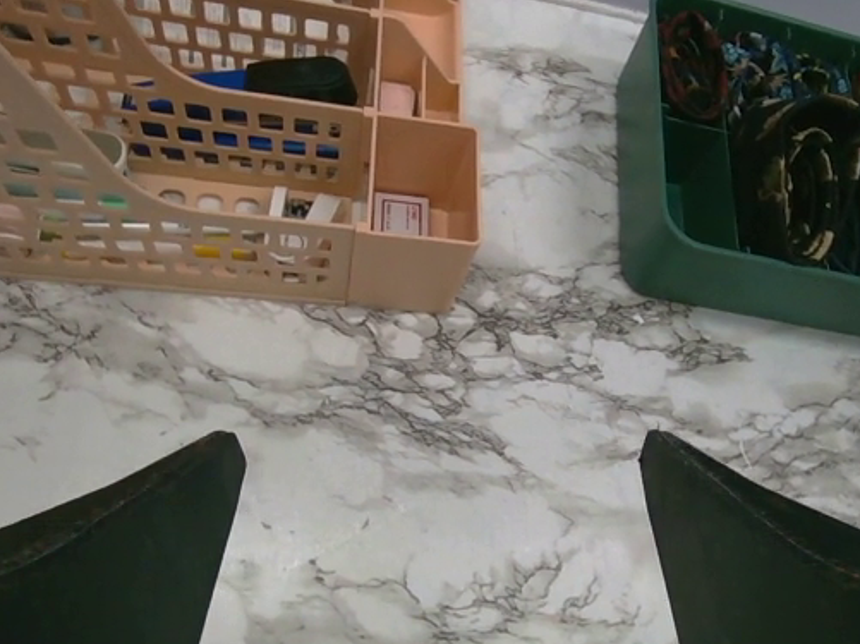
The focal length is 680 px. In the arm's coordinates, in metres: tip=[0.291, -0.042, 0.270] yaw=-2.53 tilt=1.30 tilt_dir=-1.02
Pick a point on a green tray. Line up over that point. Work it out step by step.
Green tray: pixel (682, 255)
Spot straight below the gripper: (355, 576)
Offset right in the picture ~ 0.190 m
Offset up in the picture ~ 0.196 m
Picture right, in the arm's axes = (cos(yaw), sin(yaw)) = (cos(-2.53), sin(-2.53)) = (-0.819, -0.574)
Picture up, in the arm's axes = (-sin(yaw), cos(yaw)) = (0.574, -0.819)
Move = offset right * picture right + offset up * picture up = 0.190 * (-0.819, -0.574) + 0.196 * (0.574, -0.819) = (-0.043, -0.270) m
Goal = tip + move = (0.291, -0.042) + (-0.043, -0.270) = (0.248, -0.312) m
Distance to move = sqrt((-0.043)**2 + (-0.270)**2) = 0.273 m
Lined up before the move (within 0.02 m)? 0.273 >= 0.02, so no
